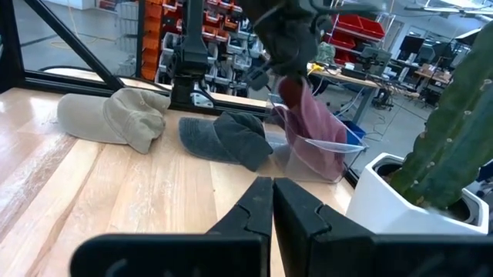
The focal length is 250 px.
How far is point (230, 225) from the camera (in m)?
0.063
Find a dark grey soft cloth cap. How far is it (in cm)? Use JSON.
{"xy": [225, 139], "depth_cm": 49.2}
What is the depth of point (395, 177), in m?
0.310
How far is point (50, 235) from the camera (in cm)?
27.3
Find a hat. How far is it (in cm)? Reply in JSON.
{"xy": [120, 119], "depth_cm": 44.5}
